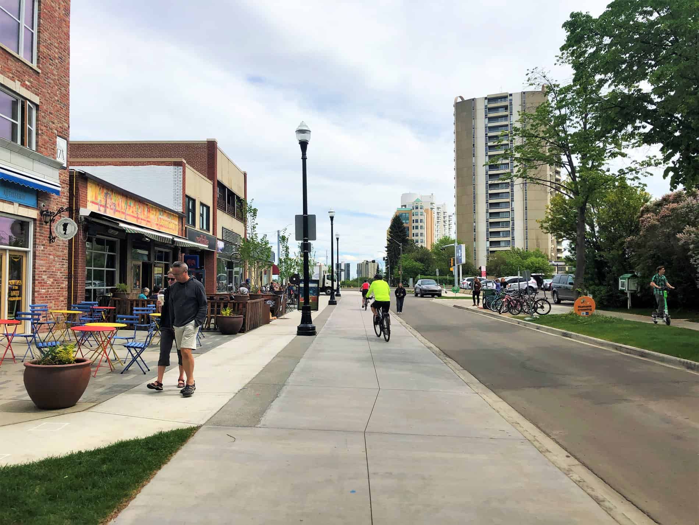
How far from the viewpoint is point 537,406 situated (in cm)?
695

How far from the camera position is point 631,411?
262 inches

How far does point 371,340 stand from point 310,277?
4031 cm

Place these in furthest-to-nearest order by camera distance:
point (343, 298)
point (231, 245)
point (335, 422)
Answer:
point (343, 298)
point (231, 245)
point (335, 422)

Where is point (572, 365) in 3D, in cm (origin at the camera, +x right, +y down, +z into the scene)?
(441, 203, 1016)

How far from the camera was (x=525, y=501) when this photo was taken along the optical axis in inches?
149

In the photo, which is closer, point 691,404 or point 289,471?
point 289,471

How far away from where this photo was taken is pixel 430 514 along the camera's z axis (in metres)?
3.50

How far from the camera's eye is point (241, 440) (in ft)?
16.3

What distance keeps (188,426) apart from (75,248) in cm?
1266

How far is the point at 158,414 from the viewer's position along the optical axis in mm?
5902

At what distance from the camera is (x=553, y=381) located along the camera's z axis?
8.61m

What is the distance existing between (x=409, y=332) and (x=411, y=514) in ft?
43.0

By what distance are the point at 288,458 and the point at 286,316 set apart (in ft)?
63.0

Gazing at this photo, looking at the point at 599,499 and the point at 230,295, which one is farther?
the point at 230,295

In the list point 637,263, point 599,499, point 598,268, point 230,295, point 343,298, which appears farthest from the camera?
point 343,298

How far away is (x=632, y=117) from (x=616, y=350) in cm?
546

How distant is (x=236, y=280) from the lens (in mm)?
40156

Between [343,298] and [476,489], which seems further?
[343,298]

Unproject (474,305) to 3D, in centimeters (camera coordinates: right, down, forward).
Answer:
(746, 257, 3073)

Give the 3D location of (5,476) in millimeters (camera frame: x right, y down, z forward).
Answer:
(-2525, 1570, 3779)

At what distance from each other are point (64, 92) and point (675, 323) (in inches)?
827

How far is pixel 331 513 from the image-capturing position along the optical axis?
348 cm
